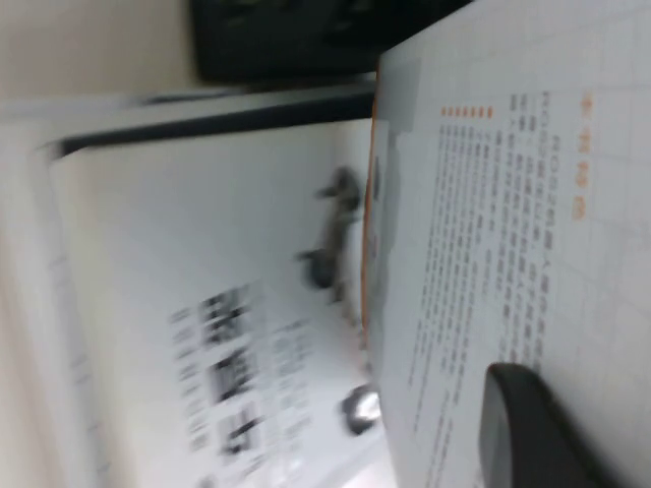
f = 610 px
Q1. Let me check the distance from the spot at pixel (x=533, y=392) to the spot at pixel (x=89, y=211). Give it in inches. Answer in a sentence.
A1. The vector from the spot at pixel (x=533, y=392) to the spot at pixel (x=89, y=211) has a length of 7.5 inches.

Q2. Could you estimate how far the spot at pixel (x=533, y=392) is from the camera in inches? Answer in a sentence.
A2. By my estimate, the spot at pixel (x=533, y=392) is 3.8 inches from the camera.

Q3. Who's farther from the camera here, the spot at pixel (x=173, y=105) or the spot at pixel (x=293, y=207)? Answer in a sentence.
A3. Between the spot at pixel (x=173, y=105) and the spot at pixel (x=293, y=207), the object deeper in the scene is the spot at pixel (x=293, y=207).

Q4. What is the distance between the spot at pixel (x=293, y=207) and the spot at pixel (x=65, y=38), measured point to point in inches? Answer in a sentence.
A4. The 3D distance between the spot at pixel (x=293, y=207) and the spot at pixel (x=65, y=38) comes to 5.1 inches.

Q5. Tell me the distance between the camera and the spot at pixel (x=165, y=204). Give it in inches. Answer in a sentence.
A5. The camera depth at the spot at pixel (x=165, y=204) is 10.2 inches.

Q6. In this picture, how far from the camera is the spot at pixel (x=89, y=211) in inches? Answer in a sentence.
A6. The camera sees the spot at pixel (x=89, y=211) at a depth of 9.4 inches.

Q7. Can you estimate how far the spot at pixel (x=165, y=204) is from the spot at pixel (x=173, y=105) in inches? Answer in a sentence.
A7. From the spot at pixel (x=173, y=105) to the spot at pixel (x=165, y=204) it is 1.7 inches.

